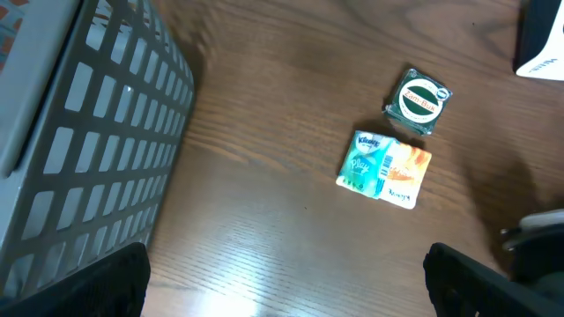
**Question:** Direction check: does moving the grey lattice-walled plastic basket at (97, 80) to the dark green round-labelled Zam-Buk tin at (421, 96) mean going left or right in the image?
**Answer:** right

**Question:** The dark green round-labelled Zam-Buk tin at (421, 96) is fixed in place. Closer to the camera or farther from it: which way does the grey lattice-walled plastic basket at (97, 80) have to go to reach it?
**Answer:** farther

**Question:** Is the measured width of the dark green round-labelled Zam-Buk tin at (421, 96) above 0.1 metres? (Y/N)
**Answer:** N

